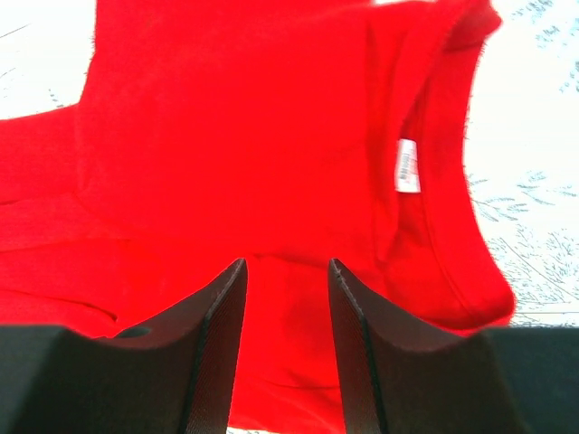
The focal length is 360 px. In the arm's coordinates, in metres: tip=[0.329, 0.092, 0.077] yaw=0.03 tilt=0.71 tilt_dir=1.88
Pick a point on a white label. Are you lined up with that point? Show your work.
White label: at (407, 167)
Going straight down, the gripper lands at: (311, 236)
Error right in the image ≈ 0.049 m
Error up in the image ≈ 0.040 m
Image right, in the arm's axes = (cos(yaw), sin(yaw)) = (cos(0.03), sin(0.03)) = (1.000, 0.030)
Image up, in the arm's axes = (-sin(yaw), cos(yaw)) = (-0.030, 1.000)
Move = error right × image right + error up × image up = 0.049 × (1.000, 0.030) + 0.040 × (-0.030, 1.000) = (0.048, 0.041) m
Goal = tip + move = (0.329, 0.092) + (0.048, 0.041) = (0.377, 0.133) m
Distance to move = √(0.048² + 0.041²) = 0.063 m
Lined up (within 0.02 m)? 0.063 ≥ 0.02, so no
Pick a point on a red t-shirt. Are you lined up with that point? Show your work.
Red t-shirt: at (233, 130)
Going straight down, the gripper lands at: (311, 236)
Error right in the image ≈ -0.042 m
Error up in the image ≈ 0.058 m
Image right, in the arm's axes = (cos(yaw), sin(yaw)) = (cos(0.03), sin(0.03)) = (1.000, 0.030)
Image up, in the arm's axes = (-sin(yaw), cos(yaw)) = (-0.030, 1.000)
Move = error right × image right + error up × image up = -0.042 × (1.000, 0.030) + 0.058 × (-0.030, 1.000) = (-0.044, 0.057) m
Goal = tip + move = (0.329, 0.092) + (-0.044, 0.057) = (0.285, 0.149) m
Distance to move = √((-0.044)² + 0.057²) = 0.072 m
Lined up (within 0.02 m)? 0.072 ≥ 0.02, so no
